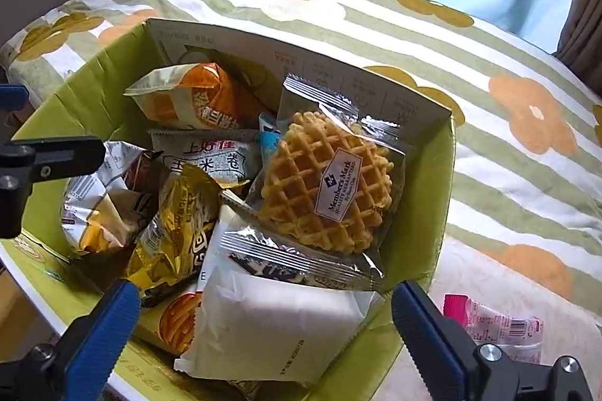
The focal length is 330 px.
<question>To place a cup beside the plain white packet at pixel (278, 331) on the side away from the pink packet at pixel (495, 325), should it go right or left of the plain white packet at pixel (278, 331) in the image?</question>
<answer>left</answer>
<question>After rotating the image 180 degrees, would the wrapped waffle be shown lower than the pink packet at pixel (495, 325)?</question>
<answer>yes</answer>
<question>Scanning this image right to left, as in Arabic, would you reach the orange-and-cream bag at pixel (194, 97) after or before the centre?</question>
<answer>after</answer>
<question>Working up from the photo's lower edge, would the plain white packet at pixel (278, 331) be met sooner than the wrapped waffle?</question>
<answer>yes</answer>
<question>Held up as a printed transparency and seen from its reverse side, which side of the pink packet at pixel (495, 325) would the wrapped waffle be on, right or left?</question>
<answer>right</answer>
